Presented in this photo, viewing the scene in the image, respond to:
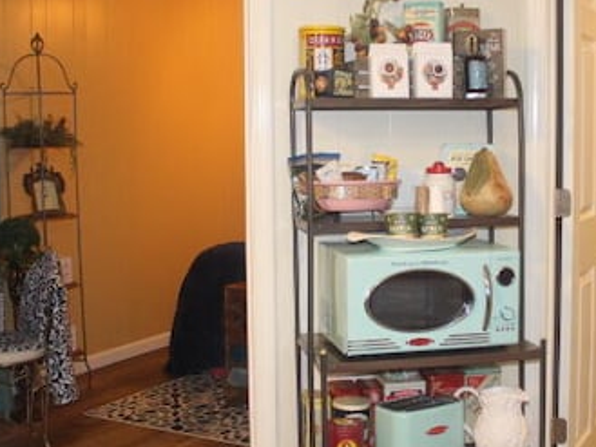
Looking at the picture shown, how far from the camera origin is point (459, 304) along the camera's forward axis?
8.42ft

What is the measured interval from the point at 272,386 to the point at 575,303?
103 cm

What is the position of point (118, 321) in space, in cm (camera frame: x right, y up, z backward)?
(-103, -56, -583)

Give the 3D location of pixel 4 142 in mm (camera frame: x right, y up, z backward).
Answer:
(-1455, 406, -5031)

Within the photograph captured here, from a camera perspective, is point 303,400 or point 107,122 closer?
point 303,400

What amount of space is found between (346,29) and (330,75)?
0.28 meters

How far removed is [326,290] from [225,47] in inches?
169

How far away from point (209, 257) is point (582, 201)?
2592 millimetres

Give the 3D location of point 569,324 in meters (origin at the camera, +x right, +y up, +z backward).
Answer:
(0.87, -0.33, -3.17)

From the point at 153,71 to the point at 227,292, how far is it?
1.91m

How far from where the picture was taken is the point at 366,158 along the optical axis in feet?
9.59

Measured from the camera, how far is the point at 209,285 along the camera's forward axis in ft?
17.6

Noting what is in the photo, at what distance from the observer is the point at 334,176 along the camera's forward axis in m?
2.66

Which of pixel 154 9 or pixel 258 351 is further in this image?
pixel 154 9

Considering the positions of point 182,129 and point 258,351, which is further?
point 182,129

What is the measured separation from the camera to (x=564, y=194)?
10.2 ft

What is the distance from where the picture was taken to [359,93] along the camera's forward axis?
2630mm

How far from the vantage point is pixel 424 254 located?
2.53 metres

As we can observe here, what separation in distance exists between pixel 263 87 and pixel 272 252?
1.57ft

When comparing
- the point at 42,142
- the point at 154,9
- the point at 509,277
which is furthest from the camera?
the point at 154,9

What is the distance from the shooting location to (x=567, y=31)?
3052 millimetres

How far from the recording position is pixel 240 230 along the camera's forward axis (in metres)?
7.02

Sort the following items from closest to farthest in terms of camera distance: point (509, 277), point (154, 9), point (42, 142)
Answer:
point (509, 277)
point (42, 142)
point (154, 9)
